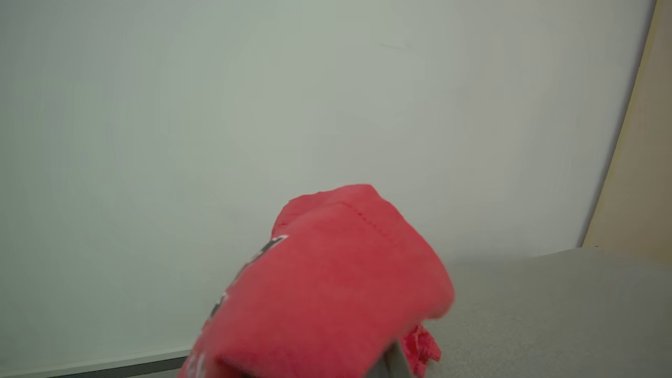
**Question:** Order the surface at [429, 108] and the surface at [481, 292] by distance to the camera: which is closest?
**Answer:** The surface at [481, 292]

**Question:** Distance of the surface at [580, 71] relative to the surface at [470, 89]? Round it.
**Answer:** Approximately 0.39 metres

**Question:** Along the viewing direction, how far away is the surface at [182, 237]? Round it.
**Answer:** Approximately 0.59 metres

**Question:** Is the distance from the camera to the surface at [580, 71] greater than the distance to the surface at [54, 83]? Return a boolean.
**Answer:** True

**Question:** depth of the surface at [301, 178]
Round it.
**Answer:** Approximately 0.61 metres

**Question:** What is the depth value of the surface at [470, 89]? Round it.
**Answer:** Approximately 0.64 metres

**Question:** So how far is the surface at [54, 83] from the surface at [429, 108]? Round it.
**Answer:** Approximately 0.78 metres

**Question:** distance the surface at [481, 292] and the surface at [182, 237]
Round it.
**Answer:** Approximately 0.63 metres

